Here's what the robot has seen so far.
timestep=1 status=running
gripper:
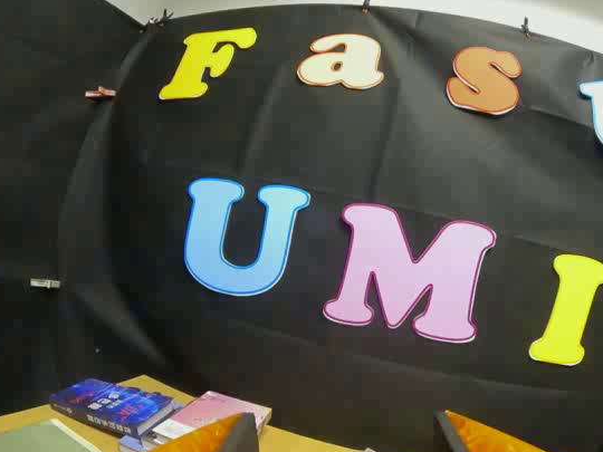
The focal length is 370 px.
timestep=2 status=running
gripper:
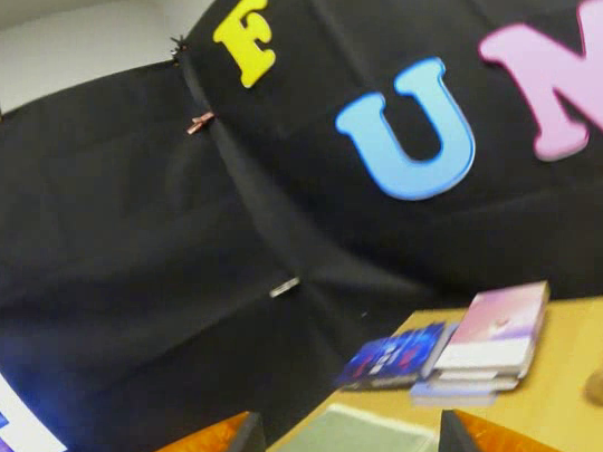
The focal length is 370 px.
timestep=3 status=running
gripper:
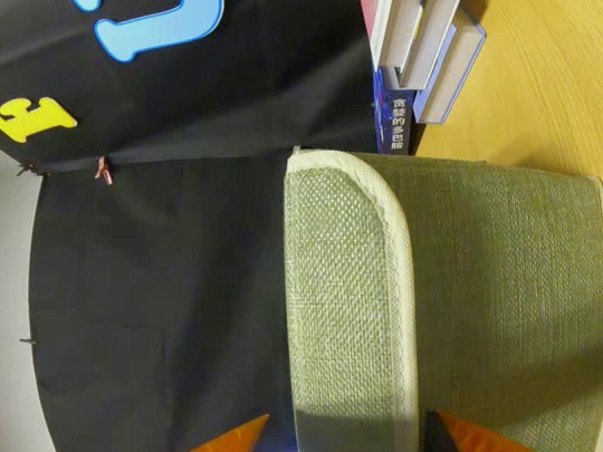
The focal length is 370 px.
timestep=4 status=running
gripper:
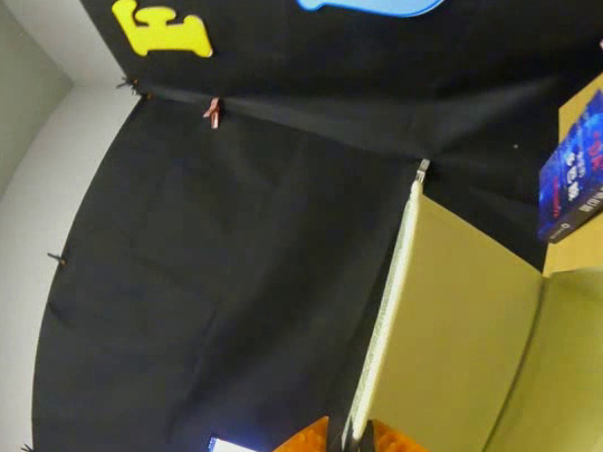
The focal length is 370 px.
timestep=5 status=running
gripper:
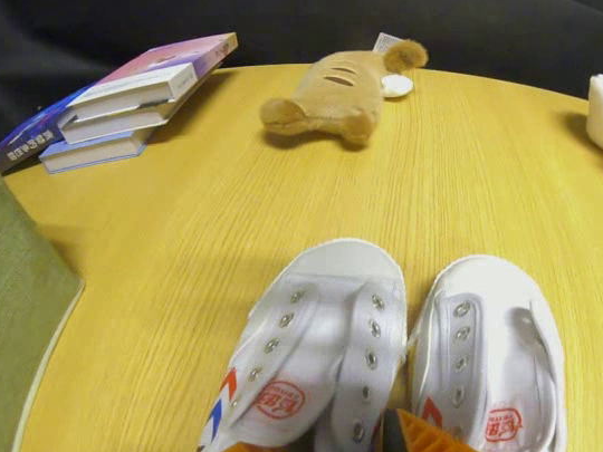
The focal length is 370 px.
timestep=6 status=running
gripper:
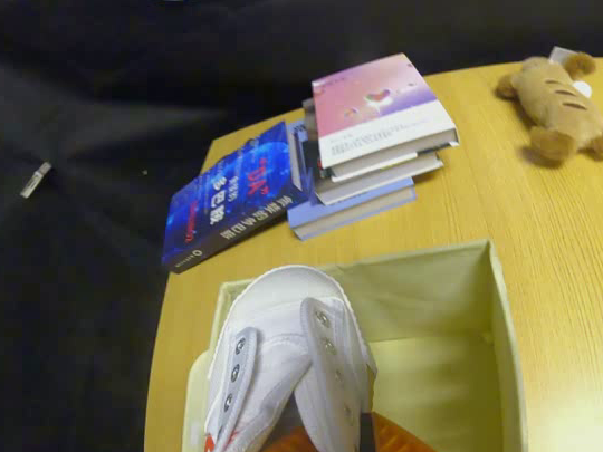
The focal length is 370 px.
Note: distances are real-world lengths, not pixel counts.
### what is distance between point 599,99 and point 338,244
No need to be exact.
482 millimetres

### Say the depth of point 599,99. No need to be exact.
395 millimetres

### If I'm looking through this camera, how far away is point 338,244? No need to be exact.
439 millimetres

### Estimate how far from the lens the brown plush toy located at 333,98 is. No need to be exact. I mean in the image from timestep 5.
350 millimetres

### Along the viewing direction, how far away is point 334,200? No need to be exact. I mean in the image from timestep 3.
140 millimetres

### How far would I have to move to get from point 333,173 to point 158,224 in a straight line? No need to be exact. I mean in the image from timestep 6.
604 millimetres

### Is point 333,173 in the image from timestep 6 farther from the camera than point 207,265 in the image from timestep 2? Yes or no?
no

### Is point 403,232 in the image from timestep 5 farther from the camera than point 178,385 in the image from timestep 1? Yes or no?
no

